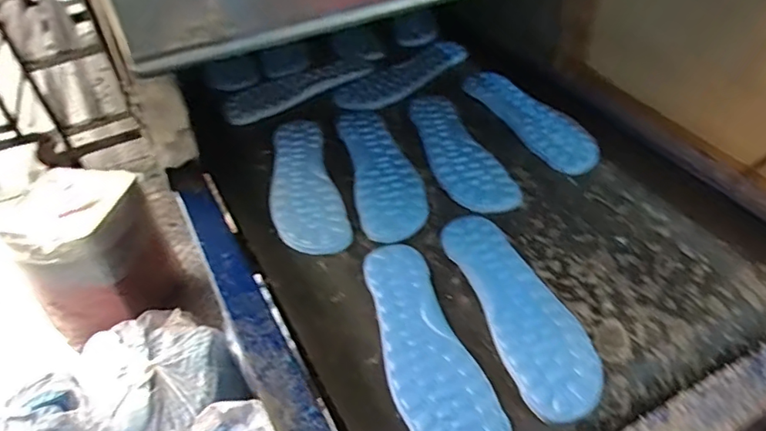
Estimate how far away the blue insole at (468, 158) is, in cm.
71.8
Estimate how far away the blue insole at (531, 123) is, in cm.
75.6
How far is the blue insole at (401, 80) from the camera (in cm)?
84.9
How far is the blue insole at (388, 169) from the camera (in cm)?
69.0
